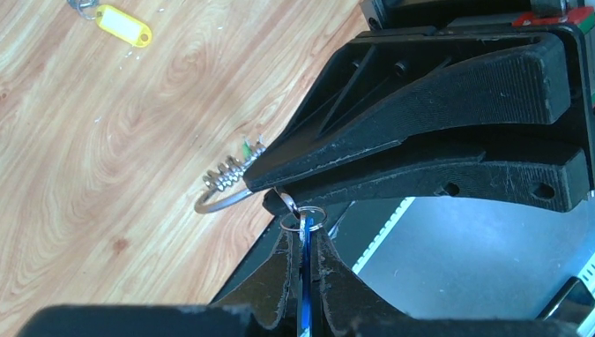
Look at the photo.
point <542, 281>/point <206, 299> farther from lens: point <542, 281>
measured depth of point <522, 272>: 54.1 cm
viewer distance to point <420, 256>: 48.6 cm
